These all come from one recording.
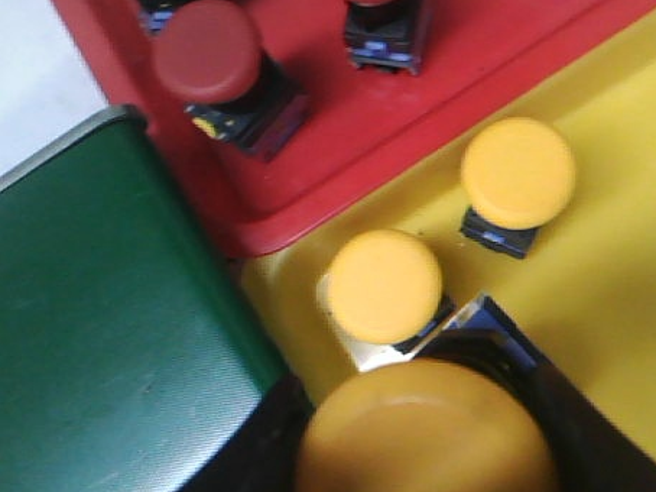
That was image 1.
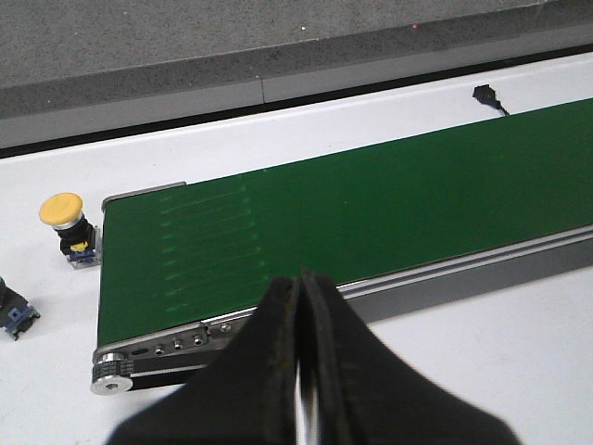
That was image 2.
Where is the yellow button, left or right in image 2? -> Left.
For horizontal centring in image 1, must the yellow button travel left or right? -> Left.
